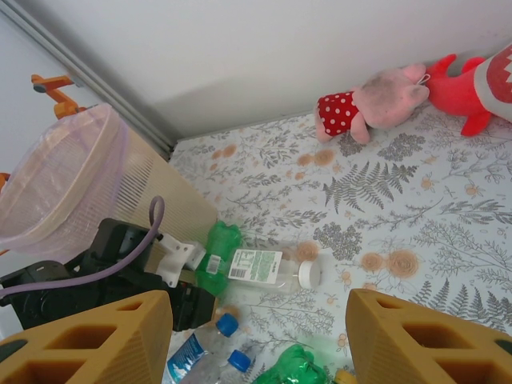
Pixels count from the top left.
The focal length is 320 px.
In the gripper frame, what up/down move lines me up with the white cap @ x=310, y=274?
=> 23.6 centimetres down
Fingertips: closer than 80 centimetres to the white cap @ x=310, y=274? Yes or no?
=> yes
